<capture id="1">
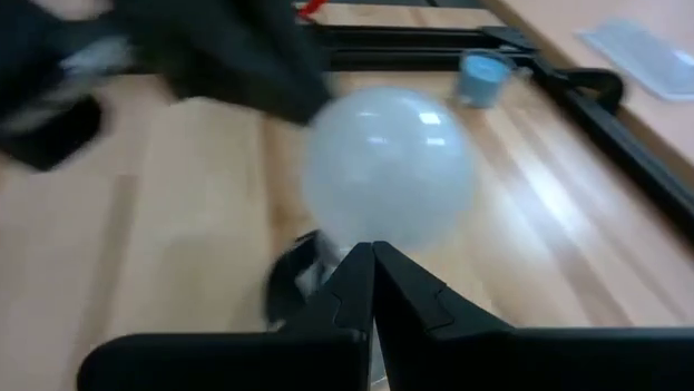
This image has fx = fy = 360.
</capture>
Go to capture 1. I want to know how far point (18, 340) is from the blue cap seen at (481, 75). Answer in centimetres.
40.9 centimeters
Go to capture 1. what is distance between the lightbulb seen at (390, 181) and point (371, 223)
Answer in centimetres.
1.7 centimeters
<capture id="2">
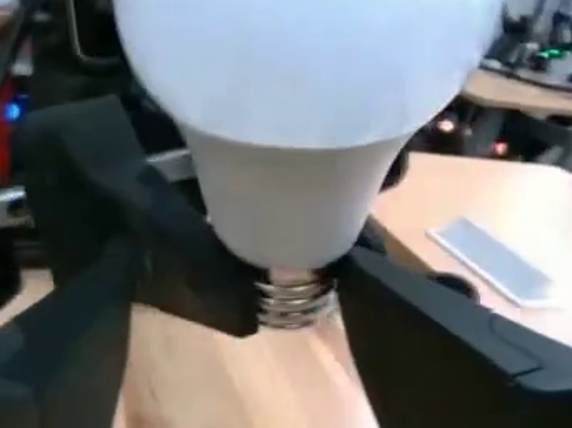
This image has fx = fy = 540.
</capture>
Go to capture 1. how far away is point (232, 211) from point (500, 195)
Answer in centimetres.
21.6 centimeters
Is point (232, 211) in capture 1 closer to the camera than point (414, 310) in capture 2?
nope
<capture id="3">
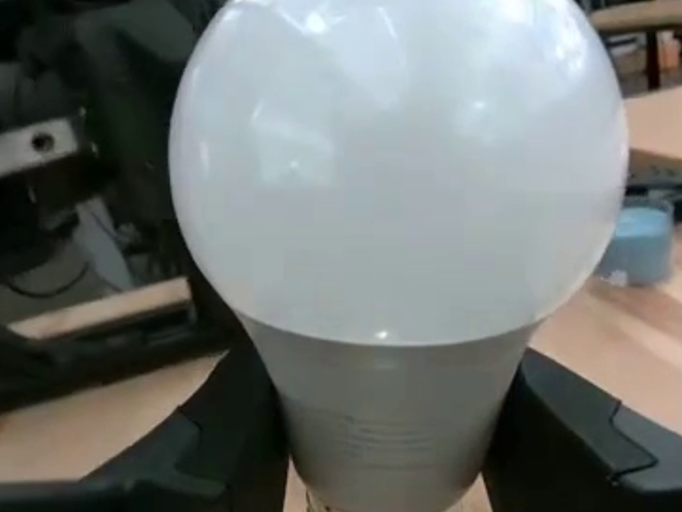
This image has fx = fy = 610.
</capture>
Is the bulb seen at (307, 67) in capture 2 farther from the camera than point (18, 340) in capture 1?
nope
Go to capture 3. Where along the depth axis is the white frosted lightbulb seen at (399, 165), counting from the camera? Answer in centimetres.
6.0 centimeters
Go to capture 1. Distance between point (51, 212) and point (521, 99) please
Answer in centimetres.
44.8 centimeters
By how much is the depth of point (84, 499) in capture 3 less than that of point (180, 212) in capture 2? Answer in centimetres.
8.4 centimeters
